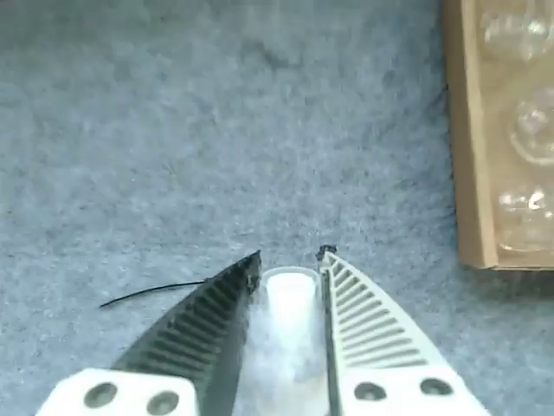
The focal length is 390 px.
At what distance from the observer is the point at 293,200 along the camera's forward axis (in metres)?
0.229

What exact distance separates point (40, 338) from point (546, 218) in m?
0.315

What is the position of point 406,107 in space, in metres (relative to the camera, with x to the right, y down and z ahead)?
(0.071, -0.054, 0.215)

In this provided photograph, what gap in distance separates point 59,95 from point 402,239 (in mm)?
234

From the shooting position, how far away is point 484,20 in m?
0.205

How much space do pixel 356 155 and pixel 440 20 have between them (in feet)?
0.273

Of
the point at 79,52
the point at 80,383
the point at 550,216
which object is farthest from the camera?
the point at 79,52

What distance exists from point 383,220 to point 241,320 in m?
0.128

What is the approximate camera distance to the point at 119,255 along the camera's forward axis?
25.2 cm

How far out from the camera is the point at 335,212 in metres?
0.224

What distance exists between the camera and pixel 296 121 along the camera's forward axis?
22.7 cm

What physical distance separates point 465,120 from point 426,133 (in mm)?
33

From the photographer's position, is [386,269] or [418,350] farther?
[386,269]

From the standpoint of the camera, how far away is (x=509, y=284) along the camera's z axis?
0.207 m

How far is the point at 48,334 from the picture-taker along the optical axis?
10.33 inches

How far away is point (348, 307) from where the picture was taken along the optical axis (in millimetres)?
107

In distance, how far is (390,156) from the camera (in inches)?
8.56

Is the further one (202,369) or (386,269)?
(386,269)

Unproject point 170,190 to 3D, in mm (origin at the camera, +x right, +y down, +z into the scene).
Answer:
(-66, -11, 244)

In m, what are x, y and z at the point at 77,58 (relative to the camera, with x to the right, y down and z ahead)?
(-0.129, -0.096, 0.254)

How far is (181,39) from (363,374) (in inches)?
8.82

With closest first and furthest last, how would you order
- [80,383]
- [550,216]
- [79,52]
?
[80,383], [550,216], [79,52]

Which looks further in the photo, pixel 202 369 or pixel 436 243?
pixel 436 243
